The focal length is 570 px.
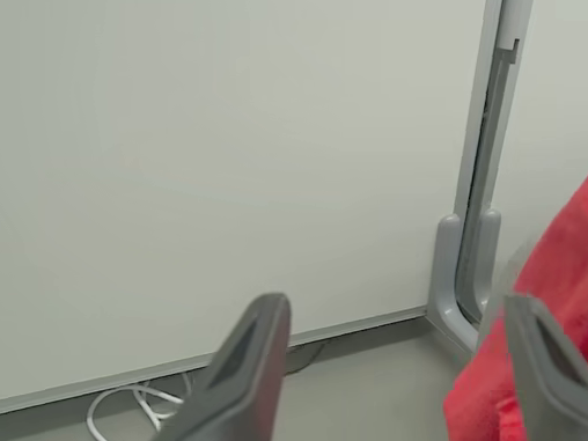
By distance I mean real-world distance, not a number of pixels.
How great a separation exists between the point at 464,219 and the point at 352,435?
37.7cm

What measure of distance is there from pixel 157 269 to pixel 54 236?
11.6 cm

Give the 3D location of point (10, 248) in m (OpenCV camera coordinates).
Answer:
(-0.296, 0.032, 0.671)

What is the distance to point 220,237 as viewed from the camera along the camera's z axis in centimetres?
74.4

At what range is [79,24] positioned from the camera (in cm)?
60.7

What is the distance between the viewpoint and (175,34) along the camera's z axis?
0.637 metres

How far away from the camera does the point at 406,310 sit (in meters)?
0.908

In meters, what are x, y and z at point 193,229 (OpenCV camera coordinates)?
(-0.118, 0.012, 0.730)

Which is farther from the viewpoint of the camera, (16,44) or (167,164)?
(167,164)

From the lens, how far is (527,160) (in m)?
0.862

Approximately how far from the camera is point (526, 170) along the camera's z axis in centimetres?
86.9

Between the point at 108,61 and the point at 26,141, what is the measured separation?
4.51 inches

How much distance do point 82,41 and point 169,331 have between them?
14.16 inches

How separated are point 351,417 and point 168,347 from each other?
26.7cm

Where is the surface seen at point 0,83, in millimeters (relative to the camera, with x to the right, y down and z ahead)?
(-272, -127, 608)

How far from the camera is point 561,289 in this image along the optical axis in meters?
0.200

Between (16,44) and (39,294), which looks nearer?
(16,44)

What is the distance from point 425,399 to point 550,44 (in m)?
0.556

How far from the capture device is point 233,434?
7.9 cm

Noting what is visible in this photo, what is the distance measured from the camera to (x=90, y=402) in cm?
84.3
